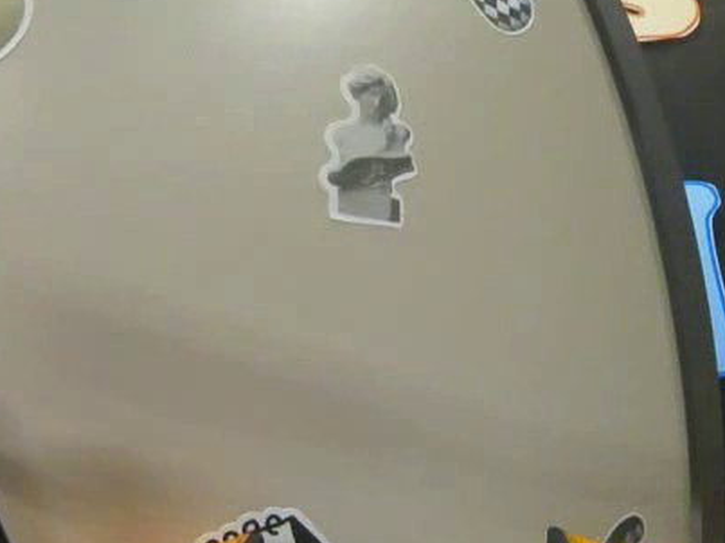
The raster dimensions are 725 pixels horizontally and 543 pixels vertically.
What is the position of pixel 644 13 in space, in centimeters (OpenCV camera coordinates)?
(39.6, -43.1, 67.7)

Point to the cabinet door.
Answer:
(254, 362)

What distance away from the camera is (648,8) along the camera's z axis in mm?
675

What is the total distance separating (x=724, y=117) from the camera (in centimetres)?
63.3

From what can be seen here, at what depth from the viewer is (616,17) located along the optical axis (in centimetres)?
26.8

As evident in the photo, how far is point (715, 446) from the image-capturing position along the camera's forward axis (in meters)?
0.264

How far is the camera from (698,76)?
2.121 ft

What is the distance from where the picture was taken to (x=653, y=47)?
672mm

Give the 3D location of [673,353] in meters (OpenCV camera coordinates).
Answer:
(0.167, 0.049, 0.273)

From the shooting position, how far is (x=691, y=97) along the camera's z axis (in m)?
0.652

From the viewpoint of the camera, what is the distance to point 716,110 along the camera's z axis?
63.7 centimetres
